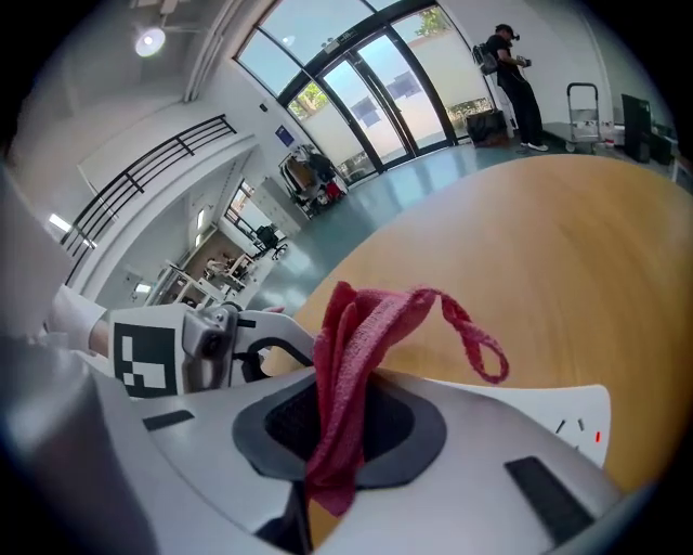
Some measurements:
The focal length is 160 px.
the cloth at (347, 359) distance to camera (cm):
8
depth to pixel (403, 368) (cm):
13
distance from camera to pixel (436, 282) (cm):
17
camera depth of pixel (289, 141) (cm):
249
camera-to-pixel (295, 233) distance (cm):
392
pixel (473, 208) z distance from camera (cm):
19
pixel (338, 131) camera range (cm):
236
distance camera to pixel (309, 185) (cm):
304
